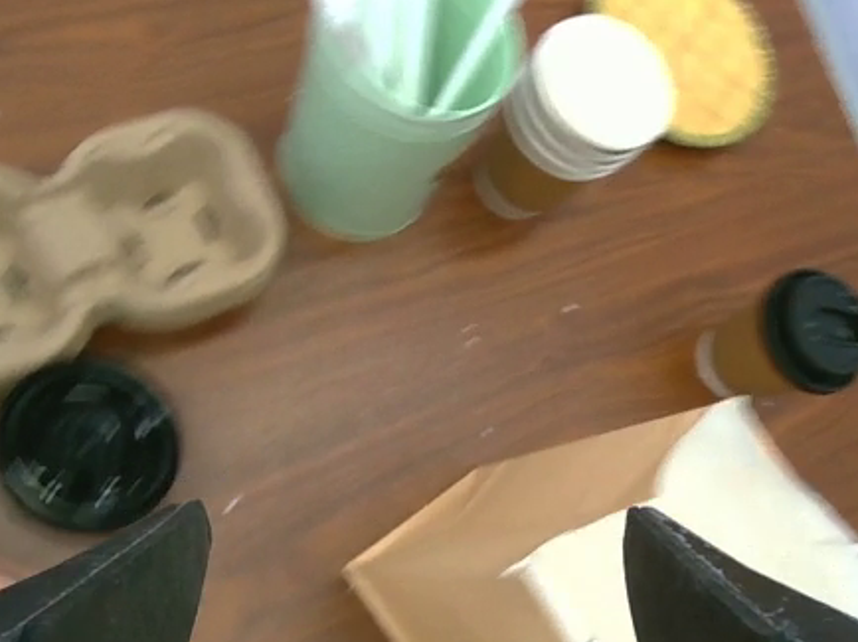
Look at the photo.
(1) Question for the scene: gripper goes 20 centimetres ahead in its facing direction — is the black lid near (x=84, y=435) still beyond it?
Solution: No.
(2) left or right of the jaws: the black lid near (x=84, y=435)
Solution: Left, no doubt.
